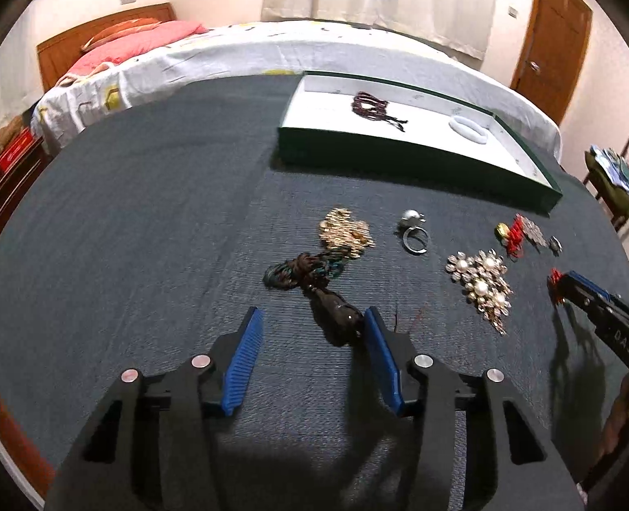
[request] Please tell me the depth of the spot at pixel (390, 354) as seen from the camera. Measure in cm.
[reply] 7.9 cm
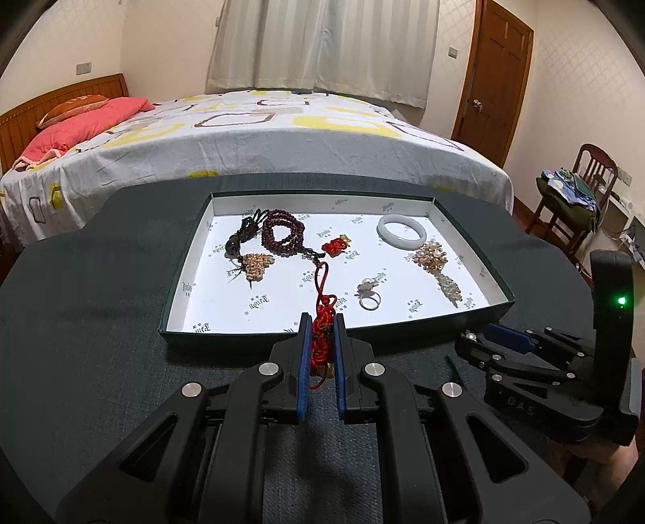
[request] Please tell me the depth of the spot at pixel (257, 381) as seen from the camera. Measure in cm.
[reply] 6.9 cm
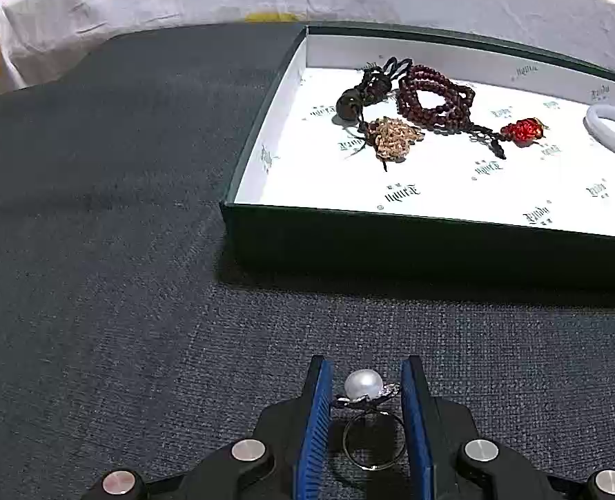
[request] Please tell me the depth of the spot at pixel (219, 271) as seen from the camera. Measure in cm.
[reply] 17.6 cm
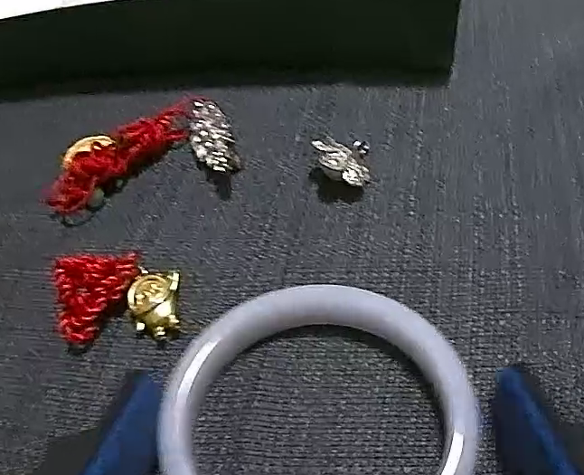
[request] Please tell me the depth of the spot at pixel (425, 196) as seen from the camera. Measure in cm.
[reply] 15.9 cm
